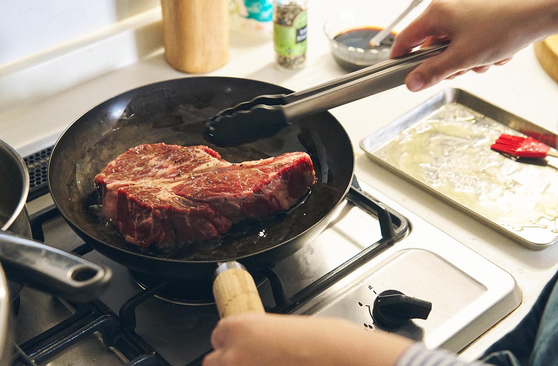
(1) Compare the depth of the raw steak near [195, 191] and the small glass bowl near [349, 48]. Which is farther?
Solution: The small glass bowl.
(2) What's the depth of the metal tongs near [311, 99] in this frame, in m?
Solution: Roughly 0.67 meters.
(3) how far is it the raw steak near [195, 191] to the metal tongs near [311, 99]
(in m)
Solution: Roughly 0.13 meters.
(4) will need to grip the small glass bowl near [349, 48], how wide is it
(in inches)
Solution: Roughly 3 inches.
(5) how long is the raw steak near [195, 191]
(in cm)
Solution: Roughly 18 centimeters.
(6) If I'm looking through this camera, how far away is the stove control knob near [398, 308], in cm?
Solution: Roughly 63 centimeters.
